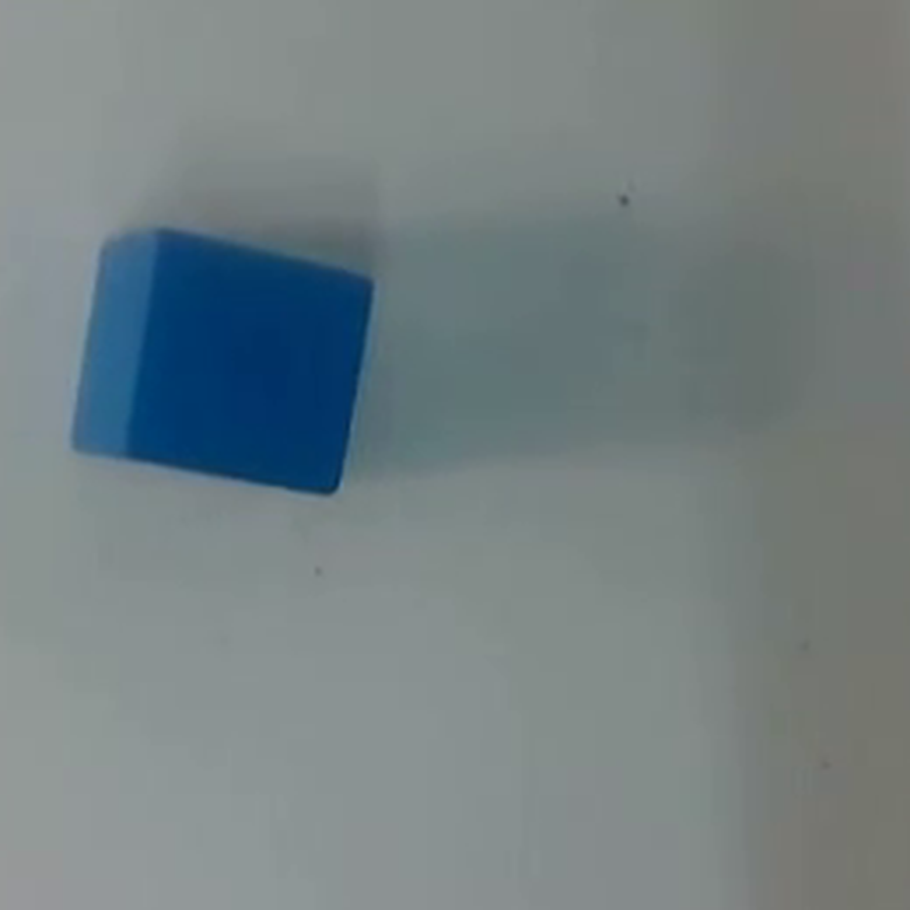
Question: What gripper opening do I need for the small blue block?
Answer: I'd put it at 0.036 metres.

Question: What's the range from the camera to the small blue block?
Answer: 0.267 metres or so.

